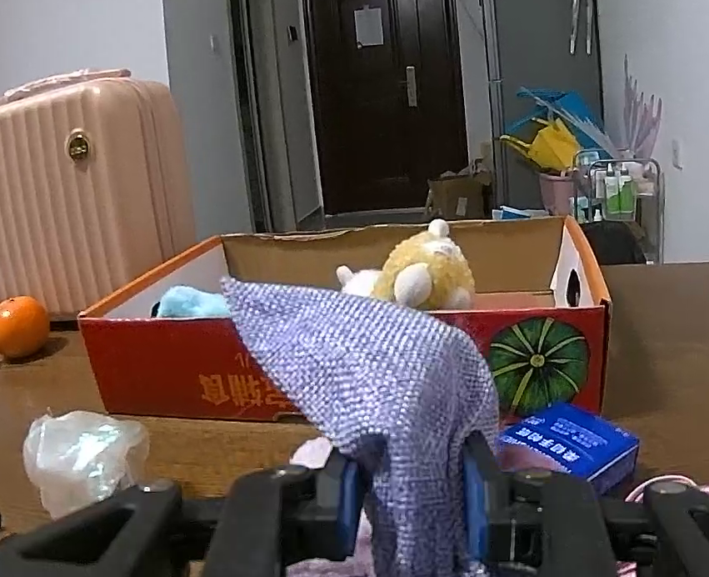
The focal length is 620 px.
Q1. Verify: point x=420, y=498 has smaller depth from the camera than point x=137, y=396. True or false?
A1. true

Q2. Can you tell if point x=579, y=111 is closer to the camera than point x=424, y=561? True or false?
A2. false

Q3. How far from the camera would you say point x=277, y=136 is? Spell it out.
A3. four hundred one centimetres

Q4. What distance separates point x=626, y=395 from the camera? Spell it out.
A4. thirty-four centimetres

Q5. camera to point x=122, y=468 distance pls
Spell it out.
A5. twenty-six centimetres

